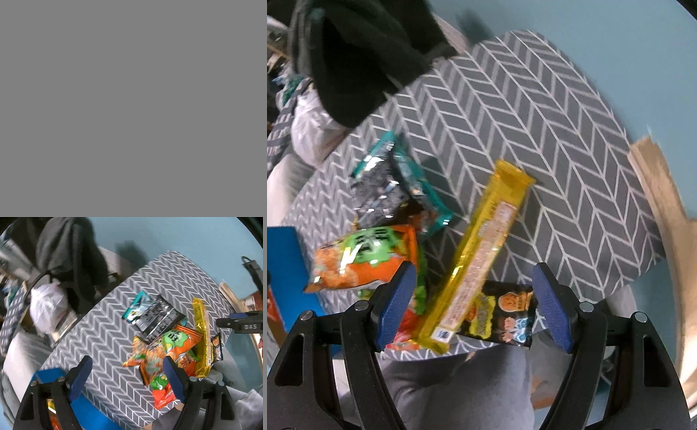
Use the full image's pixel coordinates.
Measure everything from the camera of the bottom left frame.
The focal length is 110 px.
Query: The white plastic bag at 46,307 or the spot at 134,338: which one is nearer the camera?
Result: The spot at 134,338, by the look of it.
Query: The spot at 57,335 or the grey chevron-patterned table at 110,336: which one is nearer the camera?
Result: The grey chevron-patterned table at 110,336, by the look of it.
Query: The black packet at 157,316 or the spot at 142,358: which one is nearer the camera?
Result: The spot at 142,358, by the look of it.
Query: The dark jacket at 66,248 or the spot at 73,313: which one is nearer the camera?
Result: The dark jacket at 66,248, by the look of it.
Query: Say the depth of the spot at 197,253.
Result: Around 28.2 centimetres.
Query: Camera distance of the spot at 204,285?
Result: About 30.9 centimetres.
